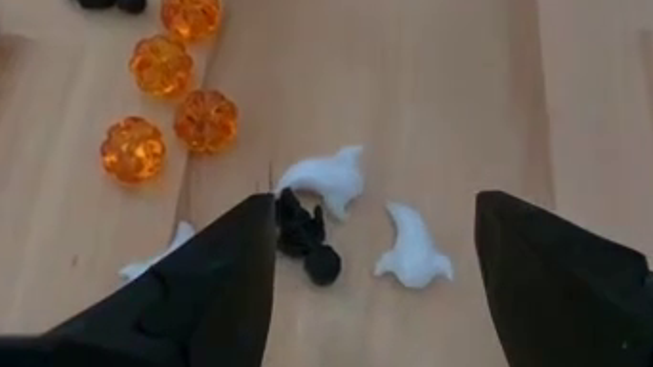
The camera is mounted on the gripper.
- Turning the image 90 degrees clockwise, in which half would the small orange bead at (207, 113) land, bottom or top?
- top
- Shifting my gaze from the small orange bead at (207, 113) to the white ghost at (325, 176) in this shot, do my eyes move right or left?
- right
